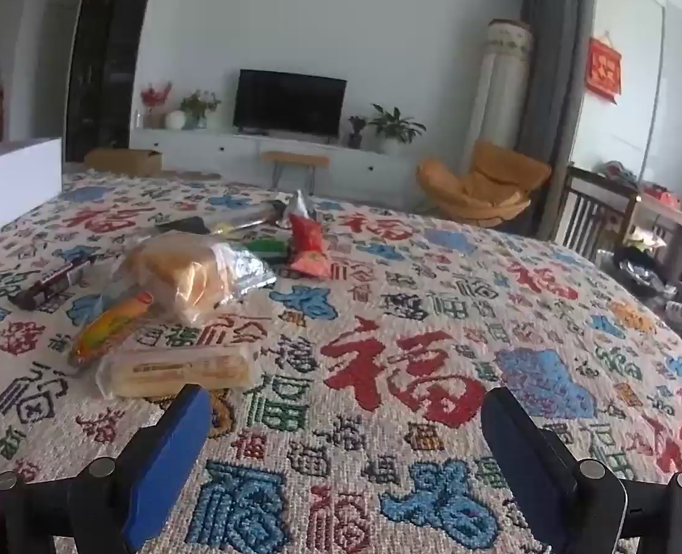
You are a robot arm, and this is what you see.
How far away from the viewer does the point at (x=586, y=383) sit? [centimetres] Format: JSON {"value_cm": 27.9}
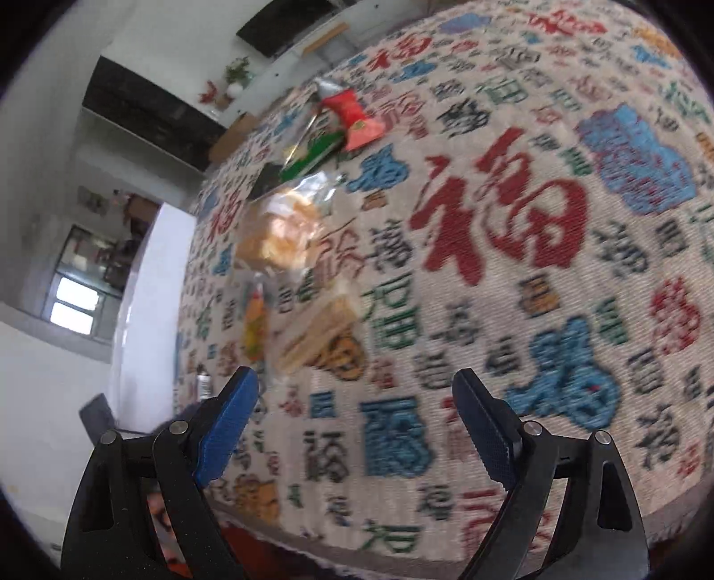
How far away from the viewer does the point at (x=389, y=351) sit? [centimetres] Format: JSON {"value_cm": 16.7}
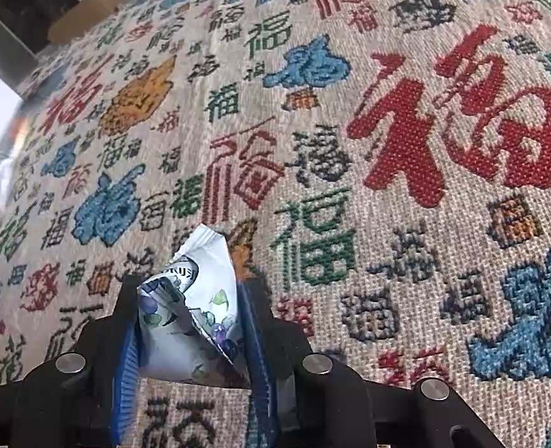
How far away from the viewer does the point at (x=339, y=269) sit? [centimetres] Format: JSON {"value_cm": 16.9}
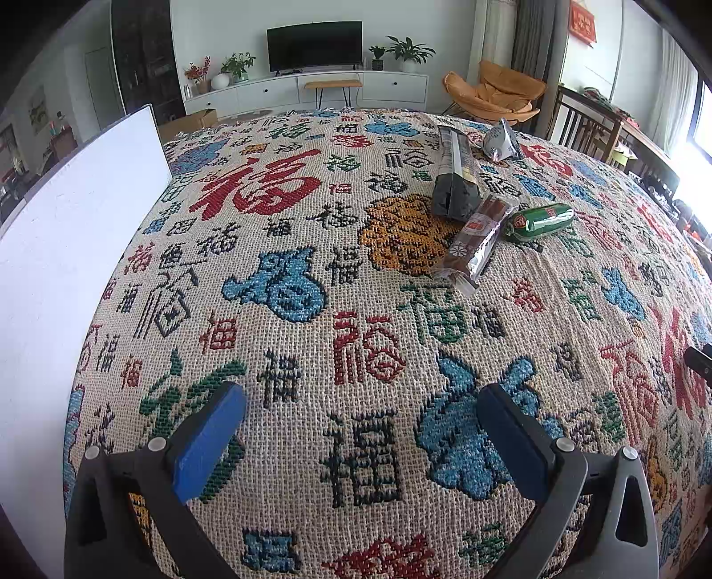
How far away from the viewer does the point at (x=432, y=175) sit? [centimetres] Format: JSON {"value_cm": 22.9}
